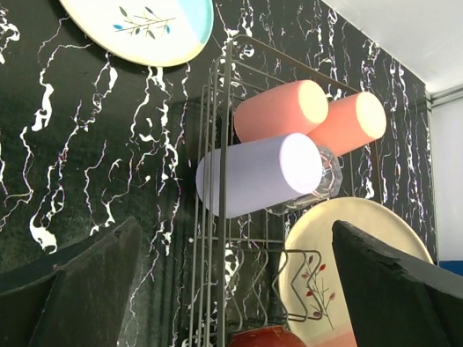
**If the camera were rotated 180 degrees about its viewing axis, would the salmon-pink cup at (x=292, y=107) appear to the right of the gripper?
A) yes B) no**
B) no

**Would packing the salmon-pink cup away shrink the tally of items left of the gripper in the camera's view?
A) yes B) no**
B) no

